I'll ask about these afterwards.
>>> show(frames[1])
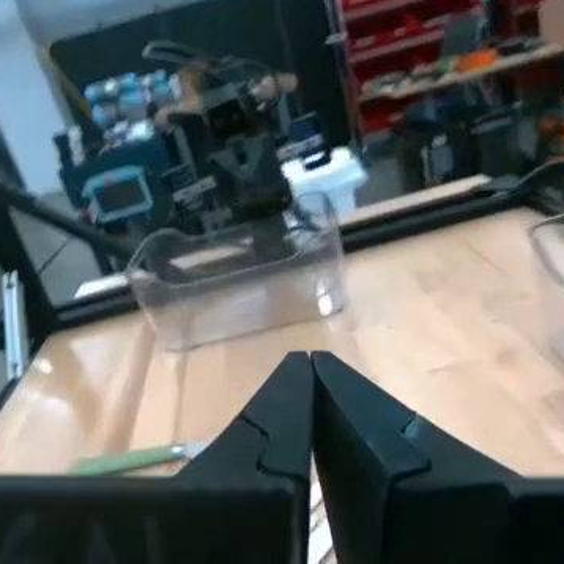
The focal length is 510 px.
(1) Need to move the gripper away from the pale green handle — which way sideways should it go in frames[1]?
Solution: Right
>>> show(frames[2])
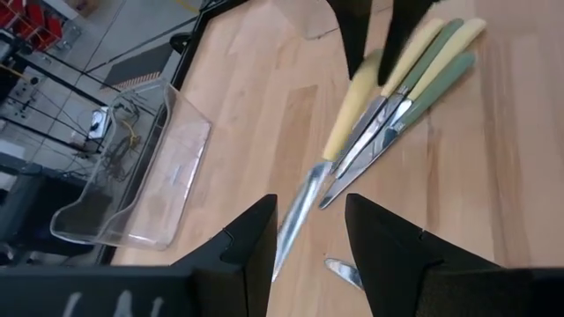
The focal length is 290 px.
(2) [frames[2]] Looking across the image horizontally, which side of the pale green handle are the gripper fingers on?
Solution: Left
